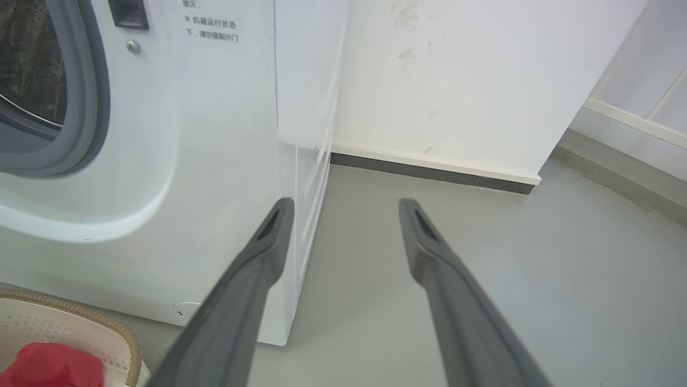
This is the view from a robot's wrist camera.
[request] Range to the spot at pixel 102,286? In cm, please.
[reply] 36.9 cm
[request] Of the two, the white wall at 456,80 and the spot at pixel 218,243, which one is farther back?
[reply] the white wall at 456,80
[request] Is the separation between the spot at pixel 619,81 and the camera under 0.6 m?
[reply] no
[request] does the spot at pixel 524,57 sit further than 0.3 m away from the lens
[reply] yes
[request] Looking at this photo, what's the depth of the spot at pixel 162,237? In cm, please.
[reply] 27.1 cm
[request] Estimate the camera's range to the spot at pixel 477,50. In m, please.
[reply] 0.651 m
